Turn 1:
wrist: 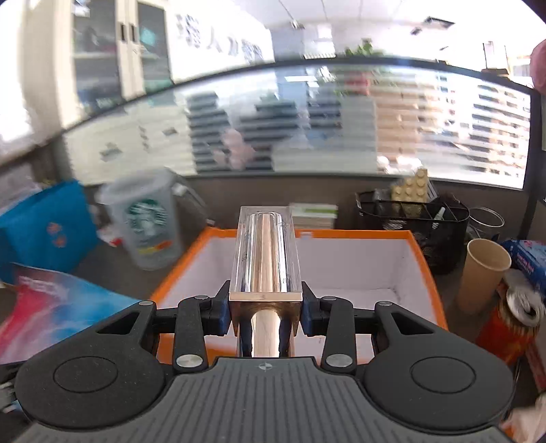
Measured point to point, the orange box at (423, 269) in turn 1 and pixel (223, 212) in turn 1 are 43.7 cm apart.
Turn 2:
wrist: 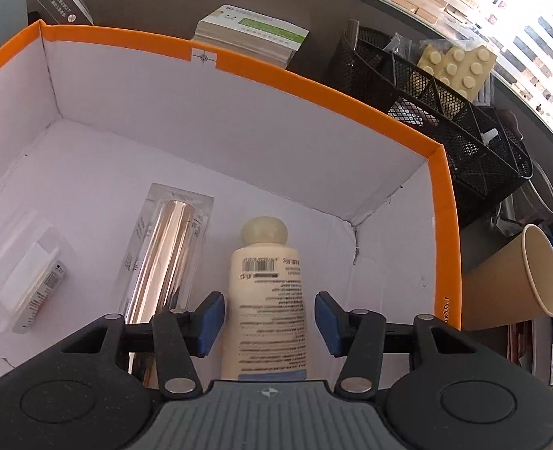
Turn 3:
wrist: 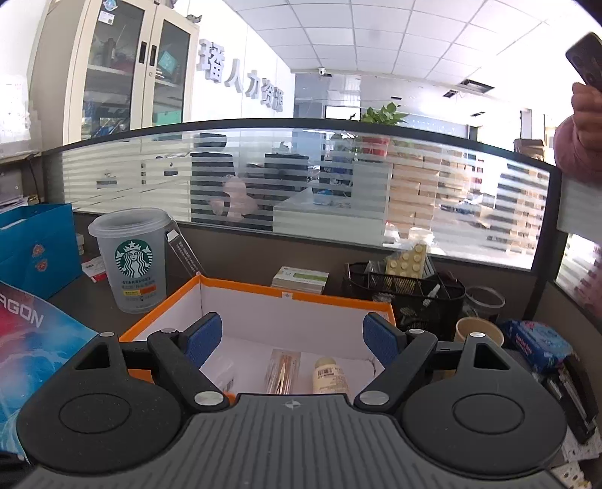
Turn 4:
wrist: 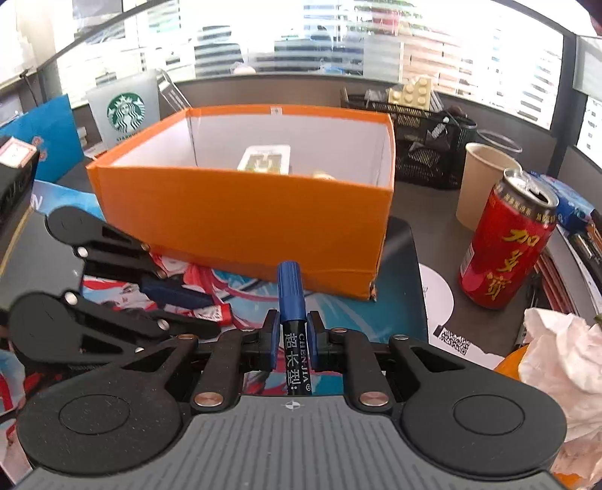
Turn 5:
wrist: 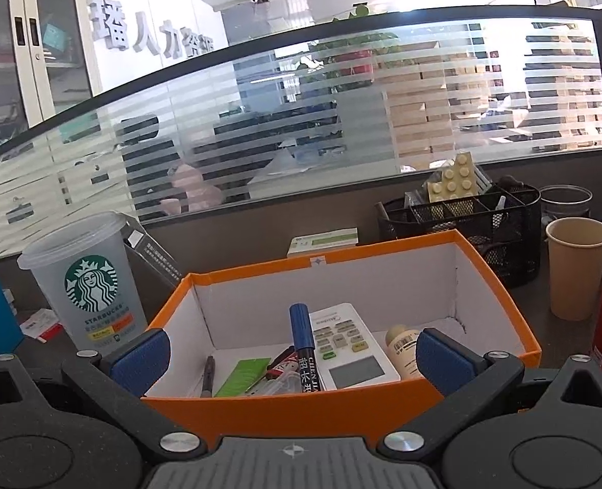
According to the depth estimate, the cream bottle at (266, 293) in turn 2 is 15.8 cm from the camera.
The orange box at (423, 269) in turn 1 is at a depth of 23.8 cm.
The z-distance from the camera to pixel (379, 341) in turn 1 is 7.2 cm.
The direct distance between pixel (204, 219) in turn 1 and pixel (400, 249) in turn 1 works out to 35.7 cm.
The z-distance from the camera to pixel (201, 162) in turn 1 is 54.6 cm.
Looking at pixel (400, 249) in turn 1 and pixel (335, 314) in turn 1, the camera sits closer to pixel (335, 314) in turn 1.
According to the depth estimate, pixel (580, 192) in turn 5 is 44.3 cm from the camera.
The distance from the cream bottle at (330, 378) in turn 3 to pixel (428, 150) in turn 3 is 39.7 cm.
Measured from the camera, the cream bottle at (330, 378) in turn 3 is 31.6 cm away.
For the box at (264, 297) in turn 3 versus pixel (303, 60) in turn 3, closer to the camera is the box at (264, 297) in turn 3.
